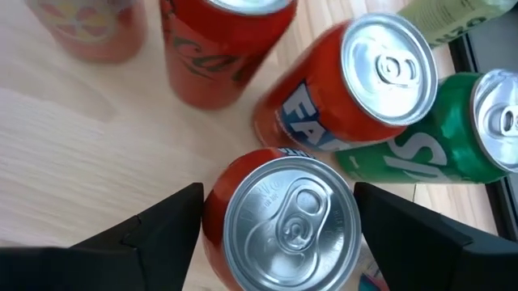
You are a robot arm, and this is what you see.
up/down in my cam frame to face the red can at pixel 98,27
Up from the camera's view.
How much should the hand move in the plane normal to the approach direction to point right at the green can at pixel 457,148?
Correction is 9.5 cm right and 0.7 cm up.
Please say if the red can at pixel 98,27 is on the left or right of the tool.
Confirmed: left.
